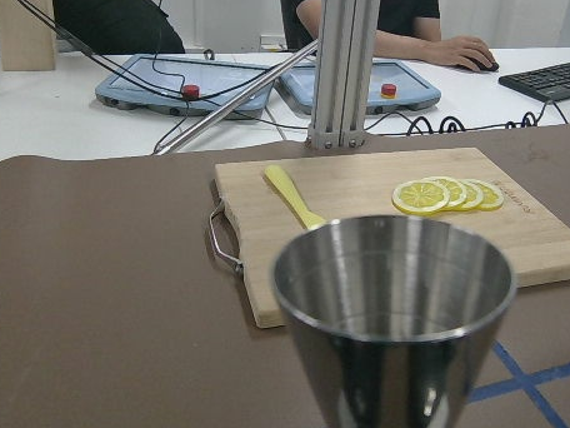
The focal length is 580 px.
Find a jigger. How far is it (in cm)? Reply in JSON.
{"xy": [395, 302], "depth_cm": 14.7}
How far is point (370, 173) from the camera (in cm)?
64.8
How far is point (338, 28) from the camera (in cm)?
65.0
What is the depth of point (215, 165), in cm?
62.6
